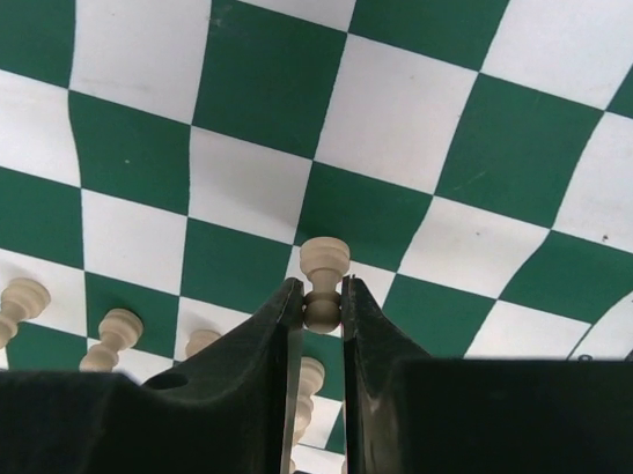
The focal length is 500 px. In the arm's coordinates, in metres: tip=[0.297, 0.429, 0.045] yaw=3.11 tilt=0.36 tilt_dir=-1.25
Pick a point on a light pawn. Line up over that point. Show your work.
Light pawn: pixel (324, 254)
Where the gripper would land: (323, 278)
Offset right in the picture ≈ -0.001 m
Offset up in the picture ≈ 0.002 m
Picture right, in the arm's axes = (cos(yaw), sin(yaw)) = (cos(3.11), sin(3.11)) = (-1.000, 0.032)
Picture up, in the arm's axes = (-sin(yaw), cos(yaw)) = (-0.032, -1.000)
Move = offset right × picture right + offset up × picture up = -0.001 × (-1.000, 0.032) + 0.002 × (-0.032, -1.000) = (0.001, -0.002) m
Goal = tip + move = (0.297, 0.429) + (0.001, -0.002) = (0.298, 0.427) m
Distance to move = √(0.001² + (-0.002)²) = 0.002 m
Lined up already (within 0.02 m)? 0.002 < 0.02, so yes
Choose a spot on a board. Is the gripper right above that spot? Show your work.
Board: pixel (249, 74)
Where the gripper would land: (323, 278)
Offset right in the picture ≈ -0.023 m
Offset up in the picture ≈ 0.056 m
Picture right, in the arm's axes = (cos(yaw), sin(yaw)) = (cos(3.11), sin(3.11)) = (-1.000, 0.032)
Picture up, in the arm's axes = (-sin(yaw), cos(yaw)) = (-0.032, -1.000)
Move = offset right × picture right + offset up × picture up = -0.023 × (-1.000, 0.032) + 0.056 × (-0.032, -1.000) = (0.021, -0.057) m
Goal = tip + move = (0.297, 0.429) + (0.021, -0.057) = (0.318, 0.372) m
Distance to move = √(0.021² + (-0.057)²) = 0.061 m
Lined up (within 0.02 m)? 0.061 ≥ 0.02, so no
